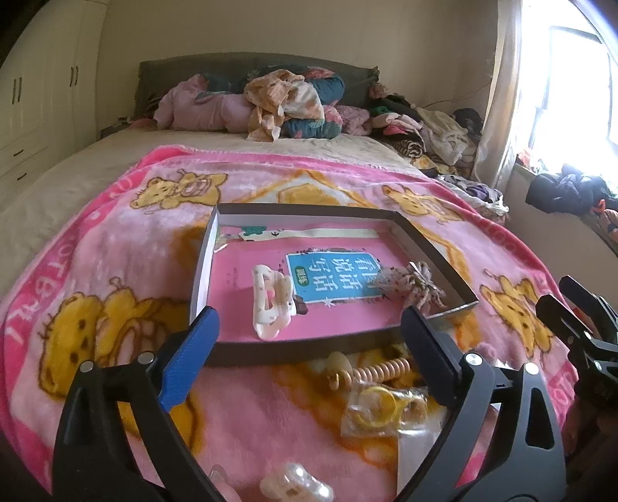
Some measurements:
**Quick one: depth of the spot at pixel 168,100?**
approximately 1256 millimeters

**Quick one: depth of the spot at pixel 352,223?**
approximately 388 millimeters

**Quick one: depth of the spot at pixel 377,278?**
approximately 274 millimeters

